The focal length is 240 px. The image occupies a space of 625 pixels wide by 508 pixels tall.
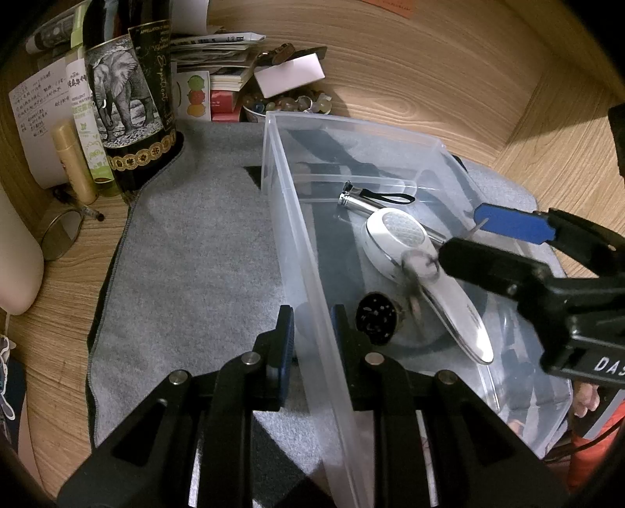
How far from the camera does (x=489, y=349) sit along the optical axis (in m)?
0.137

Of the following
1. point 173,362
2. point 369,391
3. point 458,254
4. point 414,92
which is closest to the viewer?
point 369,391

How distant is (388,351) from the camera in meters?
0.145

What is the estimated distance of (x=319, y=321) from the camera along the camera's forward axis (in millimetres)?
77

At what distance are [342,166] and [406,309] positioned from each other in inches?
5.10

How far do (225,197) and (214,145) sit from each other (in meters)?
0.066

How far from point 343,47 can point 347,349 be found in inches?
13.82

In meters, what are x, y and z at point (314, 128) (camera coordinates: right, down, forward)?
(0.002, -0.092, 0.162)

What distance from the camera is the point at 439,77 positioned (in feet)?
0.874

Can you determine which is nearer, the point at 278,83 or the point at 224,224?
the point at 224,224

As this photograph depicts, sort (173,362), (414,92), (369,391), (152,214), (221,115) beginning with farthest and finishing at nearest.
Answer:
(414,92)
(221,115)
(152,214)
(173,362)
(369,391)

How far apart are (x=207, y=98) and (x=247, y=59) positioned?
0.183 ft

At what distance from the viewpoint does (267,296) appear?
0.154 meters

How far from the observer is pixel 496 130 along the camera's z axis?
13.23 inches

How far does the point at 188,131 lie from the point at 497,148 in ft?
1.879

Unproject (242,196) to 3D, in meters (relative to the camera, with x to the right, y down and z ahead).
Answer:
(-0.059, -0.048, 0.195)

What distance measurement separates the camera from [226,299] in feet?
0.479

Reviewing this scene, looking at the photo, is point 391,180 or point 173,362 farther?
point 391,180

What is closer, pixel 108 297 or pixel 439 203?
pixel 108 297

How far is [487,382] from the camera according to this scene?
5.47 inches

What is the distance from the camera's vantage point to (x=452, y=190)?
0.185 m

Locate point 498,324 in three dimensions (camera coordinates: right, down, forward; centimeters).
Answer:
(18.1, 7.0, 17.2)

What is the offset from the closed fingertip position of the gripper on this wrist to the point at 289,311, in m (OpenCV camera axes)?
(-0.010, -0.008, -0.023)

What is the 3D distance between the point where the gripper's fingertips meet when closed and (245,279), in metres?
0.054

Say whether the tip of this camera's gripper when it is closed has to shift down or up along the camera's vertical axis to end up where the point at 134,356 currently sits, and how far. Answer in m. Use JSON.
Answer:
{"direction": "down", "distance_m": 0.030}

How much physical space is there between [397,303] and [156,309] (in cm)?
16.7

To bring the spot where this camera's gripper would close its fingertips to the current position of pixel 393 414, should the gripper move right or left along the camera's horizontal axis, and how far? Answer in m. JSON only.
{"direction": "right", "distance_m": 0.023}
